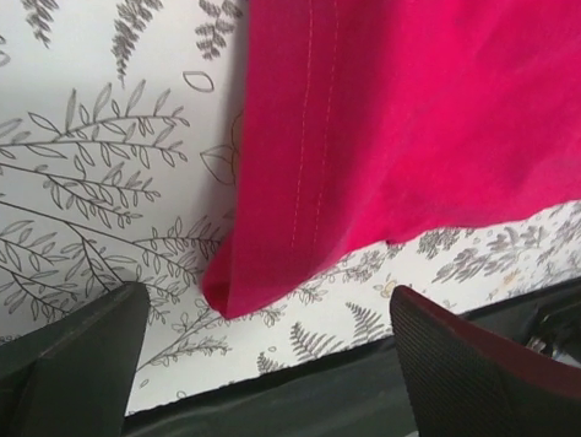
The spot at (300, 129) has a depth from the camera of 131 millimetres.
The estimated depth of the spot at (101, 160) from the camera is 119 millimetres.
Going straight from the spot at (528, 243) to the spot at (300, 129) covers 232 millimetres.
Checking the spot at (316, 324) against the spot at (207, 332), the one with less depth is the spot at (207, 332).
From the spot at (316, 324) to the spot at (101, 160) it is 132 millimetres.
